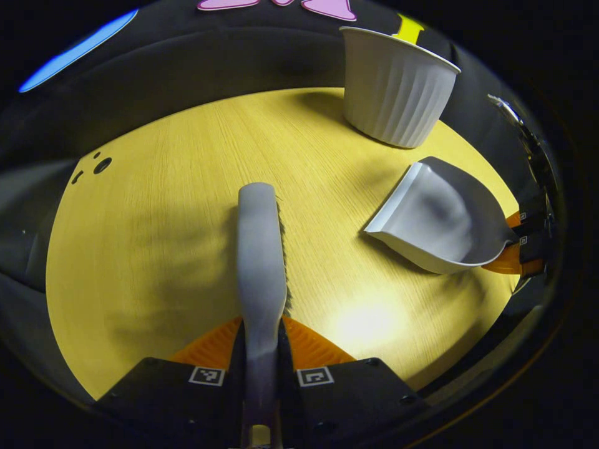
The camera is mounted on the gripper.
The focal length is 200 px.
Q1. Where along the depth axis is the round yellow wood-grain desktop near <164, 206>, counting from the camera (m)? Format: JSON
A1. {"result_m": 0.184}

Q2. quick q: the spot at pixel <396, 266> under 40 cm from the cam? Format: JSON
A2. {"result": true}

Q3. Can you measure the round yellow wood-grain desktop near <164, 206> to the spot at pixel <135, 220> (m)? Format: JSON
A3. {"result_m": 0.042}

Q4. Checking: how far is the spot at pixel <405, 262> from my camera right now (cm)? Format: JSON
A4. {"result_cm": 18.2}

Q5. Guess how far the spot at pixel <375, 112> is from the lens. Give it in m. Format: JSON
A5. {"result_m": 0.234}

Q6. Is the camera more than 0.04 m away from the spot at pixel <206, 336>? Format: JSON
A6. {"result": true}

